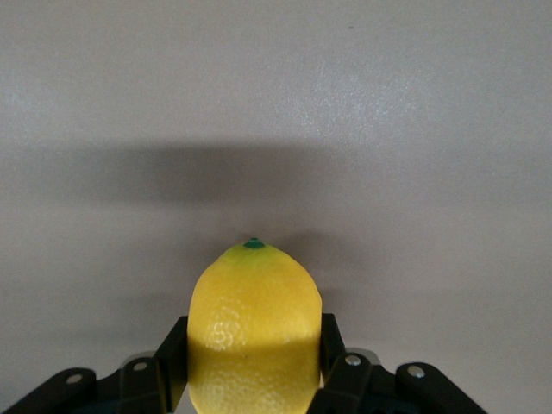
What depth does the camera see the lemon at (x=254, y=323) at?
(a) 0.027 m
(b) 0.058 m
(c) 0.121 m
c
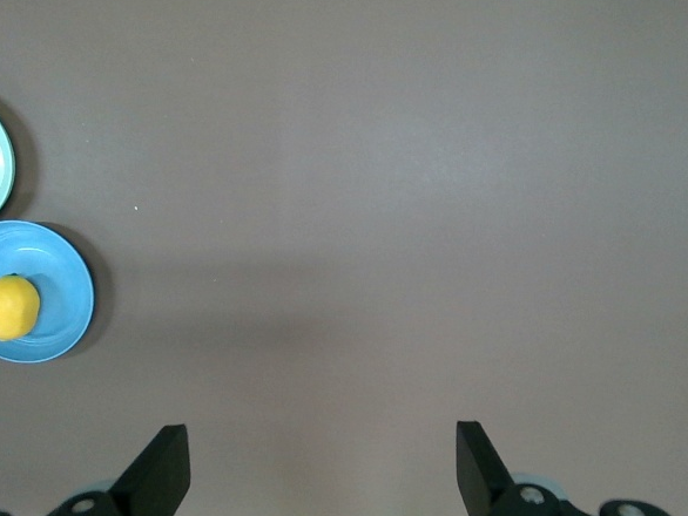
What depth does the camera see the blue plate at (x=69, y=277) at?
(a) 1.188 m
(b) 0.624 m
b
